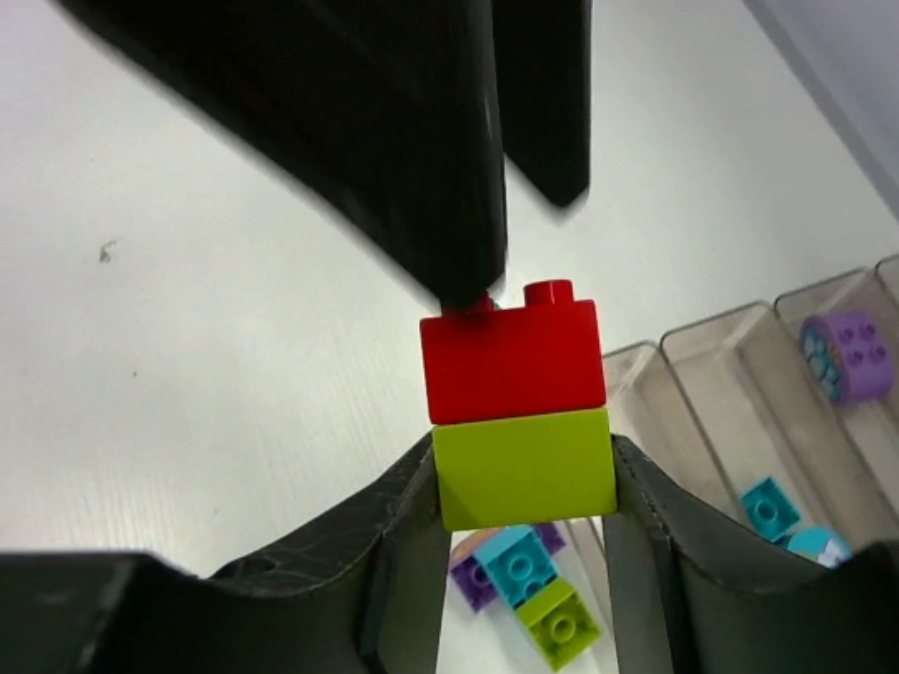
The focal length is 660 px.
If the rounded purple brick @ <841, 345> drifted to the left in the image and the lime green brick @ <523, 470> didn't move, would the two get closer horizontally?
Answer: yes
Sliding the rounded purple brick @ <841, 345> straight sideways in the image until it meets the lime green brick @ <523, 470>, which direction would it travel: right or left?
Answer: left
